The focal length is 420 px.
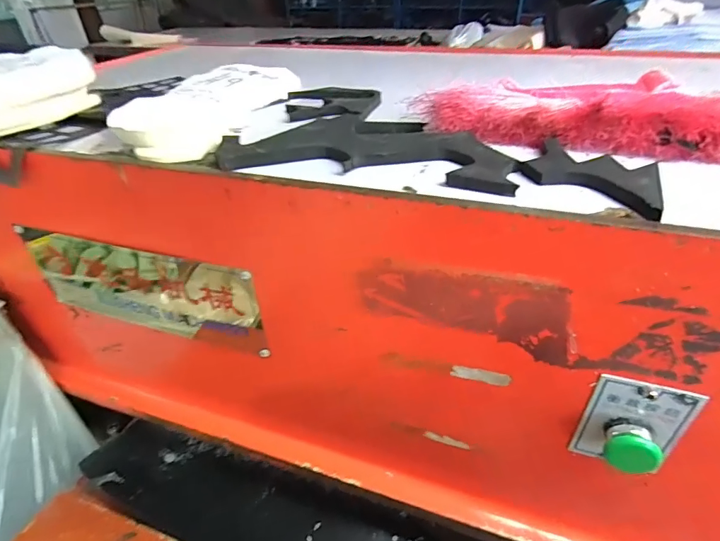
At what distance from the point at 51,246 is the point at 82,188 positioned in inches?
4.57

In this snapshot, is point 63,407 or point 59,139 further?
point 63,407

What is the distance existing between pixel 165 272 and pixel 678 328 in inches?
15.46

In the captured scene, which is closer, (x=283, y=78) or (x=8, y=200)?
(x=8, y=200)

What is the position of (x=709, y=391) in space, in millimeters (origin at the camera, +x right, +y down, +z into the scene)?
(218, 75, 260)

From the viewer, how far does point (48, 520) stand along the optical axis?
0.507 meters

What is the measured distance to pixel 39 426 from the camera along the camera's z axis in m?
0.535

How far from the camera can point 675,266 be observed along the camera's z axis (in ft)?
0.729

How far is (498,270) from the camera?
0.262 m

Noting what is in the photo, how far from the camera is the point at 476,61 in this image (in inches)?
24.48

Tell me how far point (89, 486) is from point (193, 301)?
0.332 m

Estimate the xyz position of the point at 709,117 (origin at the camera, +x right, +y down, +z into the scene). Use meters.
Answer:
(0.228, -0.099, 0.271)

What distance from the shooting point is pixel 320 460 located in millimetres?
458

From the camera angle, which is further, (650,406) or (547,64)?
(547,64)

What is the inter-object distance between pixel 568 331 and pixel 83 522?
58.7 centimetres

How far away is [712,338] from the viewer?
0.238 metres

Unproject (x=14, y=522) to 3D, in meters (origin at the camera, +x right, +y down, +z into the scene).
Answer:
(-0.417, 0.304, 0.503)

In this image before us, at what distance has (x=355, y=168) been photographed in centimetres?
30.2

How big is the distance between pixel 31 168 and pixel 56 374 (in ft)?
1.109

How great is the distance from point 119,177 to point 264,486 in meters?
0.420

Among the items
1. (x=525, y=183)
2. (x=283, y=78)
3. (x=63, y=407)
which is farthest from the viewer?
(x=63, y=407)

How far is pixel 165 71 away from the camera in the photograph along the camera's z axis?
2.418 ft

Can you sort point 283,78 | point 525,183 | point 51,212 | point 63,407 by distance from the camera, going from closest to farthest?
point 525,183
point 51,212
point 283,78
point 63,407
